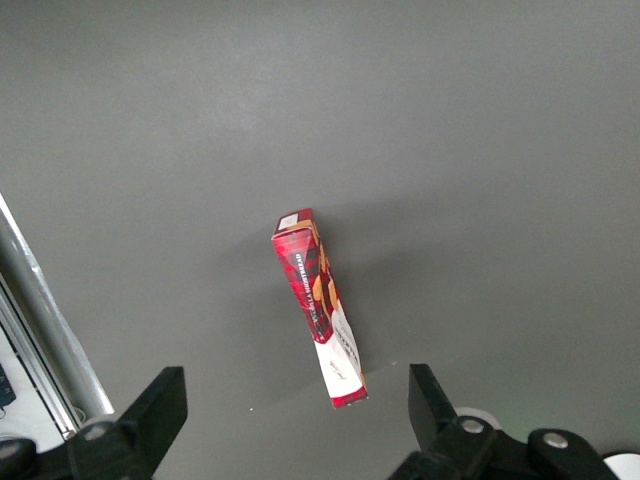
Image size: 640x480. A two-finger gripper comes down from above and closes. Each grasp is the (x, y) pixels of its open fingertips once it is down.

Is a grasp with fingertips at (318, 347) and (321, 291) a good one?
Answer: No

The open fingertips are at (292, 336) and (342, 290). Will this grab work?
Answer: Yes

